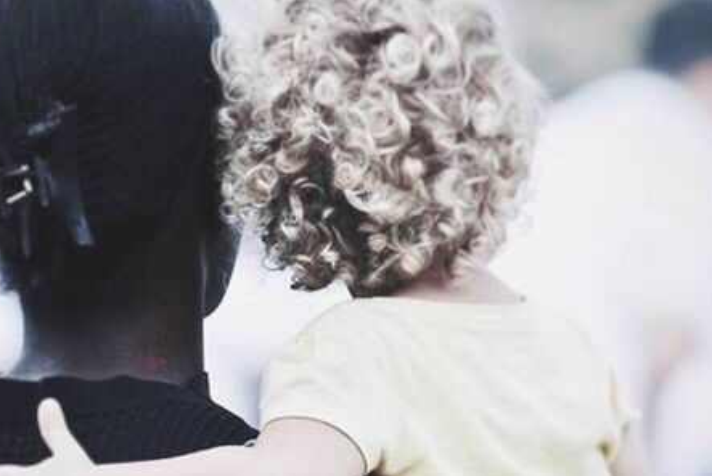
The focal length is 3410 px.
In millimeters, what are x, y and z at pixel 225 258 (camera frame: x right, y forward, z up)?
(-92, 2421, -14)

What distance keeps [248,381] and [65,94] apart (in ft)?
17.0

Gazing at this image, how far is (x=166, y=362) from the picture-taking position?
7.39 ft

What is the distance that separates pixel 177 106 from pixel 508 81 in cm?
31

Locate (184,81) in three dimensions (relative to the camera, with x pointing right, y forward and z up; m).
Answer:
(-0.11, 2.22, 0.10)

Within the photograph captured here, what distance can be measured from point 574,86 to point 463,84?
5.72 meters

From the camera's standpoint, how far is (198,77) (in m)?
2.24

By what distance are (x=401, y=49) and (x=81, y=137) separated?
26 centimetres

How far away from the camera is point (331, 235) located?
93.2 inches

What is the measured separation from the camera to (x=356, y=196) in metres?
2.28

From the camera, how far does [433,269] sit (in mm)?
2388

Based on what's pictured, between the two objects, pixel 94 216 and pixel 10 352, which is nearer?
pixel 94 216

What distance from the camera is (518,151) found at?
2427 mm

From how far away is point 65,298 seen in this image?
2.25 meters

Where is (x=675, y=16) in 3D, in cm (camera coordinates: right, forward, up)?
(76, 814, 52)

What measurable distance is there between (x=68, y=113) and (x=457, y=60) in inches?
12.2

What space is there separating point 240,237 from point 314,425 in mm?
364

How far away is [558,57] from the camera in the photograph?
8.01m

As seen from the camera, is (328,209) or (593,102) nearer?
(328,209)

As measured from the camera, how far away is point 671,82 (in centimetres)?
814

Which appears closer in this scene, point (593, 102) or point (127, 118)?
point (127, 118)
